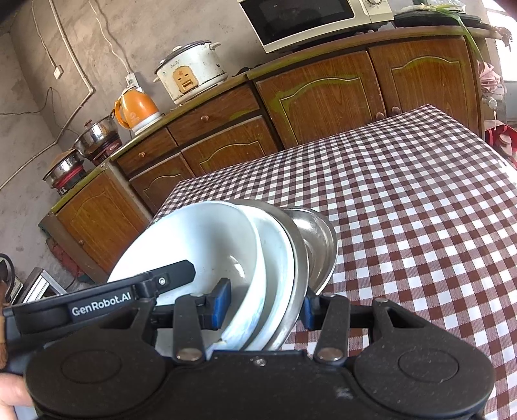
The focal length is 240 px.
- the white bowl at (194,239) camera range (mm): 171
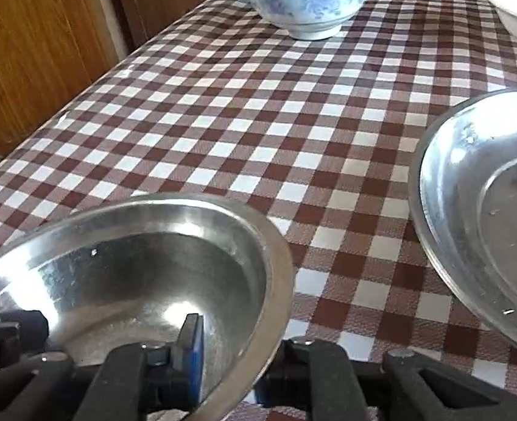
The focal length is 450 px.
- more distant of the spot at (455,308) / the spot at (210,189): spot at (210,189)
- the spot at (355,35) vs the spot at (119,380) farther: spot at (355,35)
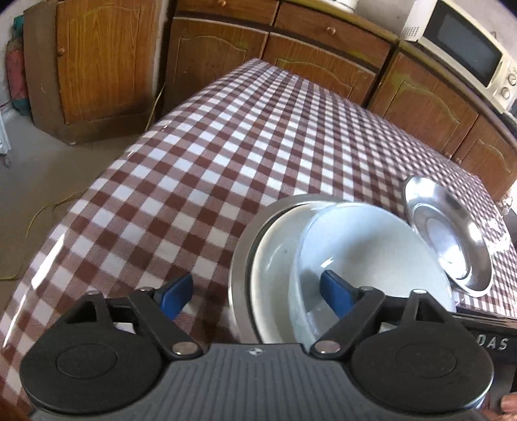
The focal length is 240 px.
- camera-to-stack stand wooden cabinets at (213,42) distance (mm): 648
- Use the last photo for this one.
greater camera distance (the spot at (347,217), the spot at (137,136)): spot at (137,136)
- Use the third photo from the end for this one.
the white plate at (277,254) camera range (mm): 122
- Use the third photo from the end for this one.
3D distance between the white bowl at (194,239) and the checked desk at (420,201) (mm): 328
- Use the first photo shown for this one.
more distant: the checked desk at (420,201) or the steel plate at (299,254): checked desk
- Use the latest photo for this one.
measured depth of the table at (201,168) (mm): 229
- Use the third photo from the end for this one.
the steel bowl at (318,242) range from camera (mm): 324
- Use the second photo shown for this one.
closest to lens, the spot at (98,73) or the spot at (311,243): spot at (311,243)
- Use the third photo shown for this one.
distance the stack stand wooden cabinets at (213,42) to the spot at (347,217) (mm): 806
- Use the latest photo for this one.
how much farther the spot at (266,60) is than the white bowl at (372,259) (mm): 505
